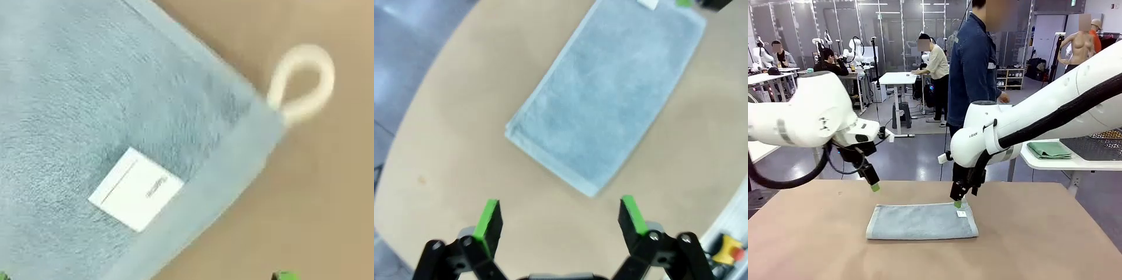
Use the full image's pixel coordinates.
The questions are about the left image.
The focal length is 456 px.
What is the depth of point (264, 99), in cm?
20.2
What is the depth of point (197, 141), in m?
0.206
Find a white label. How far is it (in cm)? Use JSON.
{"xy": [136, 188], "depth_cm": 21.1}
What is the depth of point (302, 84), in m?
0.201
